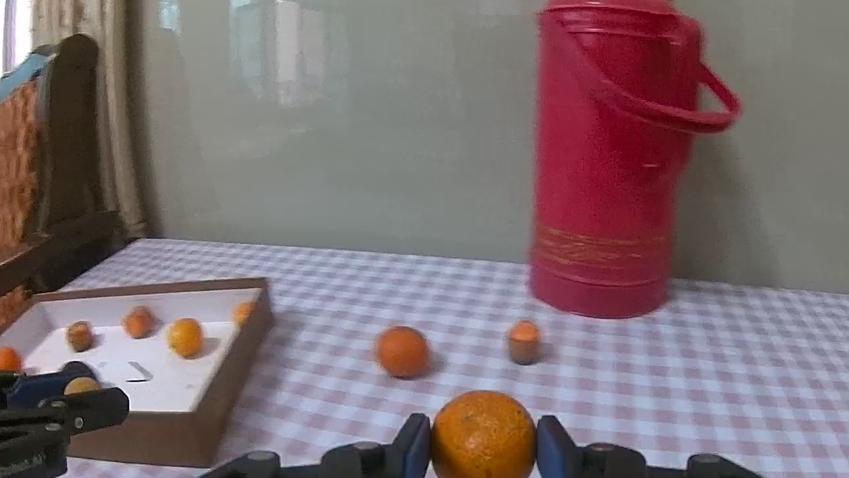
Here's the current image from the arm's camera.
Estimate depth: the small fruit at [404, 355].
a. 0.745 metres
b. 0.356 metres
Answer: b
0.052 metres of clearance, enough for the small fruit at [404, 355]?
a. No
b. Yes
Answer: b
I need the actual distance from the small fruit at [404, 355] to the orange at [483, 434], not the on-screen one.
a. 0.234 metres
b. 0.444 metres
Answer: a
